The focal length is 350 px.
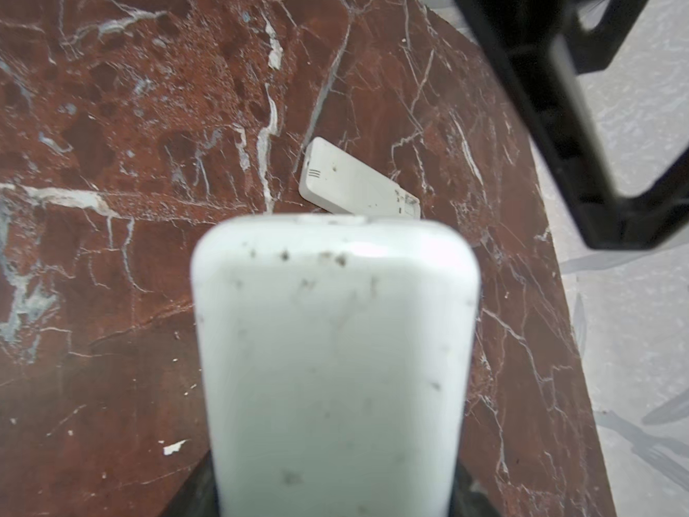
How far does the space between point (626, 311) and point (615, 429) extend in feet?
0.494

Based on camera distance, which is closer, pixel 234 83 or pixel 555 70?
pixel 555 70

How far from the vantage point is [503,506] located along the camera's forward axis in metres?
0.333

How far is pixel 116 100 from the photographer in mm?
221

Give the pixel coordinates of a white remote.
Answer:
[335, 372]

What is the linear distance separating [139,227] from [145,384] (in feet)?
0.284

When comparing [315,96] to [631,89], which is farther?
[631,89]

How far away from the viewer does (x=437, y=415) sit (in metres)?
0.065

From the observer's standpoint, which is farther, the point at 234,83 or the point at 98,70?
the point at 234,83

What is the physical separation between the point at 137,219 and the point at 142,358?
0.256 feet

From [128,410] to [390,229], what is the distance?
0.188m

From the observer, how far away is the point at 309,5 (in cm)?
36.5

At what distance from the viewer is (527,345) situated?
1.422 ft

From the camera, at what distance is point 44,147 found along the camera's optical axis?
18.9 cm

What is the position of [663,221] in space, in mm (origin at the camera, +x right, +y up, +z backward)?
(72, 8, -84)

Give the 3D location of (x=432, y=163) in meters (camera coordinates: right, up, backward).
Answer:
(0.101, 0.104, -0.420)

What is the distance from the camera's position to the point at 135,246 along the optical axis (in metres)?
0.204

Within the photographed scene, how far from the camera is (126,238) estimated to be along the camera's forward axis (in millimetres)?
202
